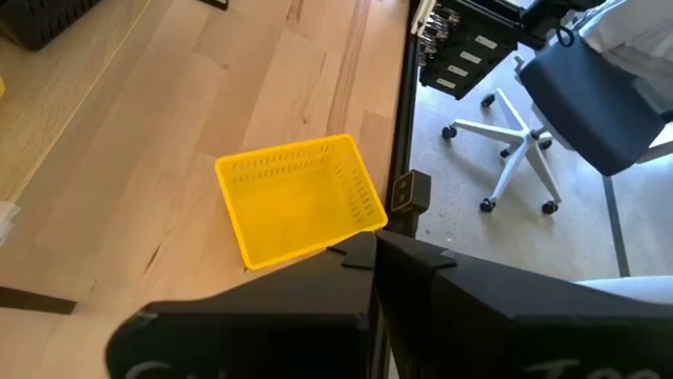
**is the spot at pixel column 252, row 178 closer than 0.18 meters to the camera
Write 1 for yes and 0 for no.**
0

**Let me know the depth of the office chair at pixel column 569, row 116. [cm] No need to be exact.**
Depth: 124 centimeters.

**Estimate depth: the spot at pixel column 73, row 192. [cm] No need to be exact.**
Approximately 33 centimeters.

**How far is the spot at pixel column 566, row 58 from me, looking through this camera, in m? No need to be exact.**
Around 1.35 meters.

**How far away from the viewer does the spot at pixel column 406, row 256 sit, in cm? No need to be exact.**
The spot at pixel column 406, row 256 sits about 8 centimeters away.

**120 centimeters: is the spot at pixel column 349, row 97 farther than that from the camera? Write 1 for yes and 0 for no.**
0

